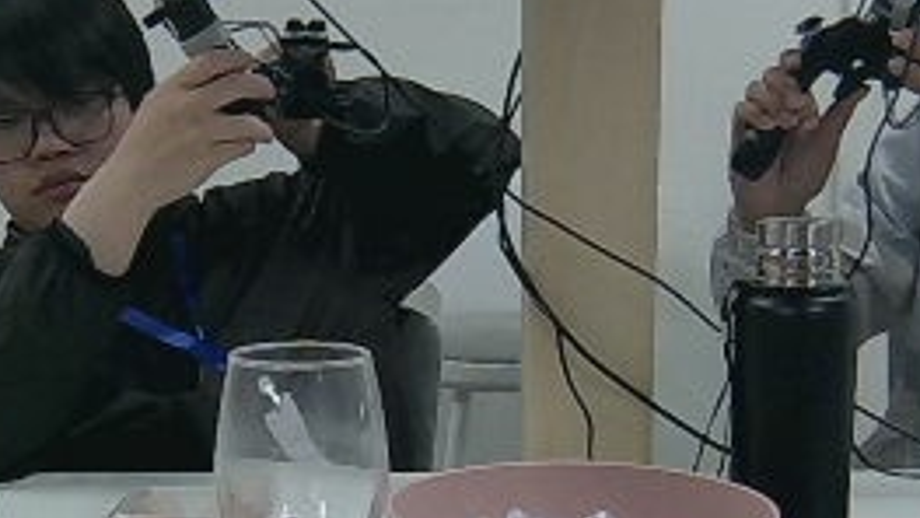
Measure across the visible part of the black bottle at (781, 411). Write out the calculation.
Real size: about 6.7 cm
Edges: (732, 411), (851, 411)
Size in pixels = 851 - 732 = 119 px
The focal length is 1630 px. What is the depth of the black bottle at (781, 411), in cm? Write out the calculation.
Depth = focal length * real size / size in pixels = 1630 * 6.7 / 119 = 91.8 cm
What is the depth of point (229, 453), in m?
0.695
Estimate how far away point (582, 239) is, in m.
1.179
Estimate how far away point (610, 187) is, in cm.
117.1
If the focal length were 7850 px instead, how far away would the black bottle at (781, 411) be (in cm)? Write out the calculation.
Depth = focal length * real size / size in pixels = 7850 * 6.7 / 119 = 442.0 cm
